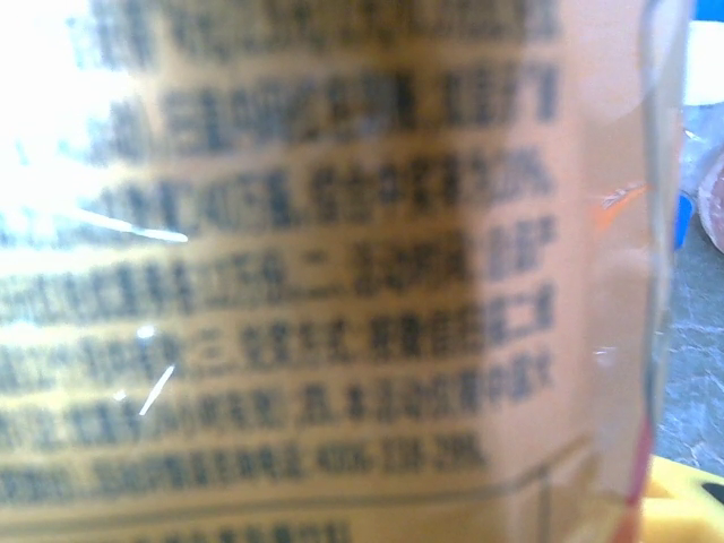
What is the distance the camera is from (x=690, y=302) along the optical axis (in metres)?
0.194

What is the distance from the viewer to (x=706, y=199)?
208mm

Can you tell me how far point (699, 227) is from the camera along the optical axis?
0.673 ft
